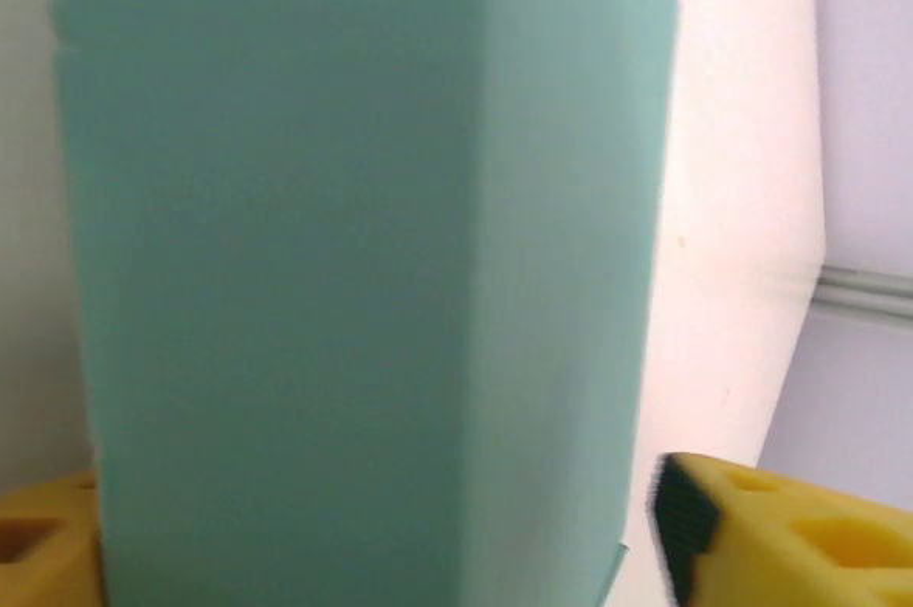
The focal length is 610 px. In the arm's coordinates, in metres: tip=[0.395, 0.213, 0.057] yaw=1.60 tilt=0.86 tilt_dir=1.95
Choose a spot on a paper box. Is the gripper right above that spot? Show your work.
Paper box: at (357, 245)
Where the gripper would land: (276, 412)
Offset right in the picture ≈ -0.029 m, after correcting for the viewing angle (in raw pixels, the point is right of the landing spot)
Offset up in the picture ≈ 0.045 m
Picture right, in the arm's axes = (cos(yaw), sin(yaw)) = (cos(1.60), sin(1.60)) = (-0.029, 1.000)
Picture up, in the arm's axes = (-sin(yaw), cos(yaw)) = (-1.000, -0.029)
Move = offset right · picture right + offset up · picture up = -0.029 · (-0.029, 1.000) + 0.045 · (-1.000, -0.029) = (-0.044, -0.030) m
Goal = tip + move = (0.395, 0.213) + (-0.044, -0.030) = (0.351, 0.183) m
Distance to move = √((-0.044)² + (-0.030)²) = 0.053 m
Lined up (within 0.02 m)? 0.053 ≥ 0.02, so no
